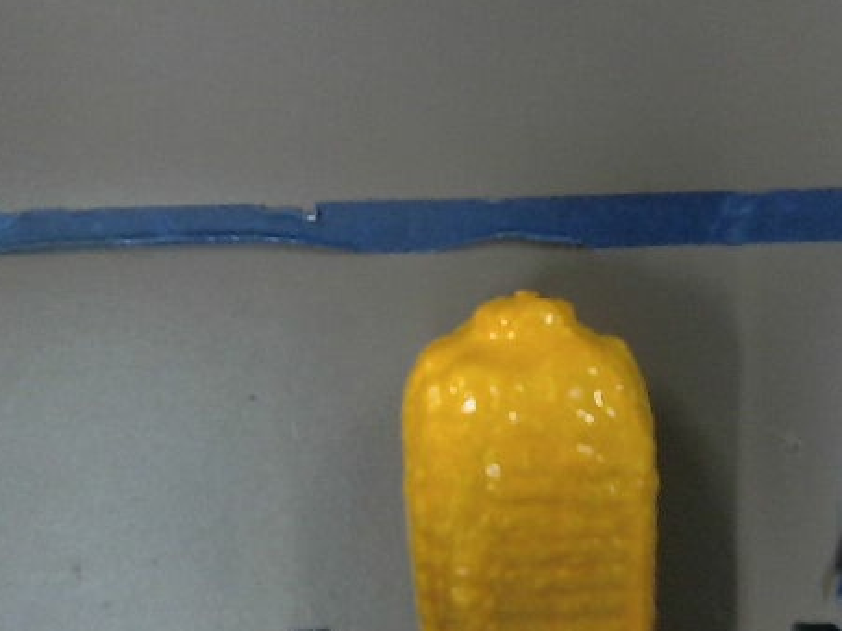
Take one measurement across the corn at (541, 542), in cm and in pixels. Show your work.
Actual span ≈ 3.8 cm
Opposite edges: (411, 542), (654, 542)
Apparent span = 654 - 411 = 243 px
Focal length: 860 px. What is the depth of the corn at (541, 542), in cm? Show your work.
Distance = focal length · actual span / apparent span = 860 · 3.8 / 243 = 13.4 cm
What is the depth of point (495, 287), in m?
0.163
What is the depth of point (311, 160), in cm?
16.1
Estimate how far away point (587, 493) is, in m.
0.129
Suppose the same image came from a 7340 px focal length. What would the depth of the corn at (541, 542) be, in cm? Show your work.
Distance = focal length · actual span / apparent span = 7340 · 3.8 / 243 = 114.8 cm
